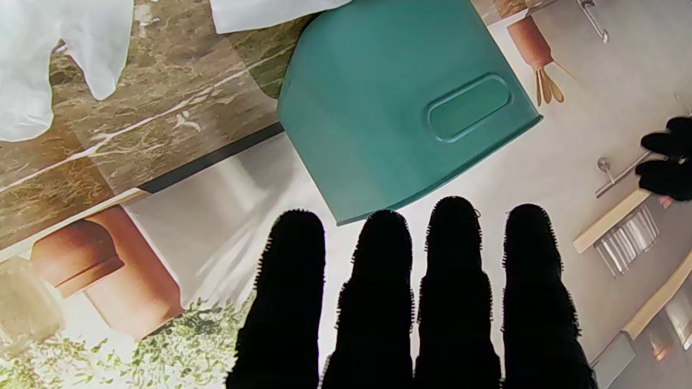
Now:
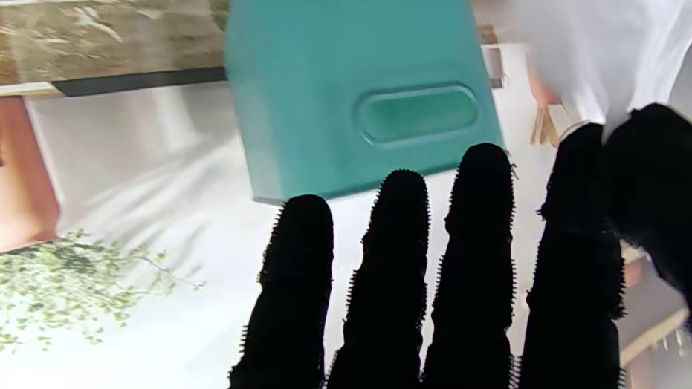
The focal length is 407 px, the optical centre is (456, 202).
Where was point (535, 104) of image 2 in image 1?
[531, 68]
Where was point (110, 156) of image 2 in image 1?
[201, 231]
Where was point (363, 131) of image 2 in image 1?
[435, 133]
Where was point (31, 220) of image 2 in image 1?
[159, 303]
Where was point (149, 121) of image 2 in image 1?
[221, 192]
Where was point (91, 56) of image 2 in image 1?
[177, 150]
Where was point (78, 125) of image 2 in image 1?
[168, 214]
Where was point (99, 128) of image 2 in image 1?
[185, 210]
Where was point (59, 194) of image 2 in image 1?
[173, 275]
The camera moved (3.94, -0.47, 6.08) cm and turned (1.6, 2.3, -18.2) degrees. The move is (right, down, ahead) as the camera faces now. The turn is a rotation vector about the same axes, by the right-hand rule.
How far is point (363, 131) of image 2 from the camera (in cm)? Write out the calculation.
Same point in image 1: (435, 133)
Lens distortion: small
Without the rotation = (435, 133) rotated by (-1.6, -2.3, 18.2) degrees = (440, 139)
Disparity in x = 440 - 363 = 77 px
Pixels from centre = 440 - 456 = -16 px
Depth = (focal length * move right - pixels from centre * move ahead) / disparity = (407 * 3.94 - (-16) * 6.08) / 77 = (1603.58 - (-97.28)) / 77 = 1700.86 / 77 = 22.1 cm
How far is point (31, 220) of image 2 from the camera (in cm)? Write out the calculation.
Same point in image 1: (159, 303)
Lens distortion: too large to triangulate
Depth by eye ~ 42.4 cm
